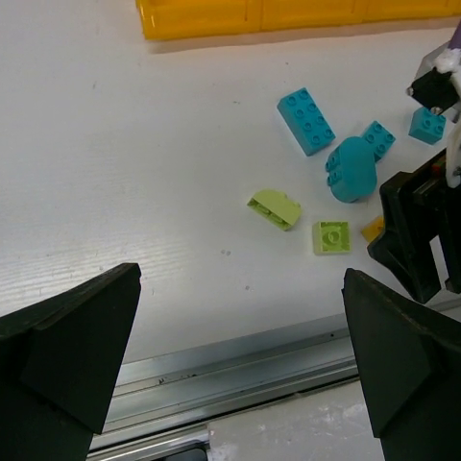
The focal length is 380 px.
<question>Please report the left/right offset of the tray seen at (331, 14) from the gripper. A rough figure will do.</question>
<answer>86 millimeters right.</answer>
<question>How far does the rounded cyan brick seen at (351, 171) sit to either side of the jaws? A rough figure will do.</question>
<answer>101 millimeters right.</answer>
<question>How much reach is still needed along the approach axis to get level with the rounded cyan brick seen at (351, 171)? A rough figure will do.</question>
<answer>208 millimeters.</answer>
